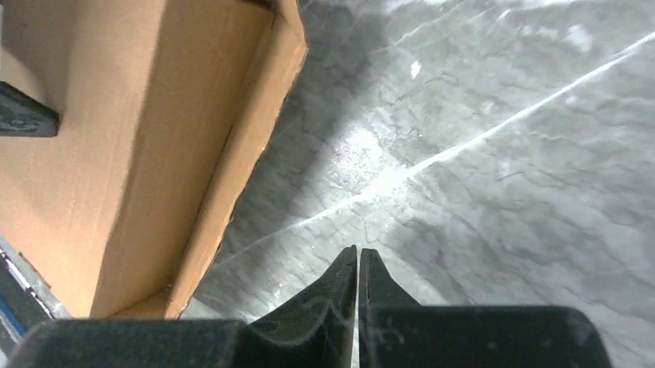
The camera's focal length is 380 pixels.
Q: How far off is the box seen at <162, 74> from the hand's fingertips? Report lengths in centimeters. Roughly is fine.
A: It's 10 centimeters.
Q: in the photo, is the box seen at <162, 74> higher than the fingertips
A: Yes.
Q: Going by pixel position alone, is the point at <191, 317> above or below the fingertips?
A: The point at <191, 317> appears below the fingertips in the picture.
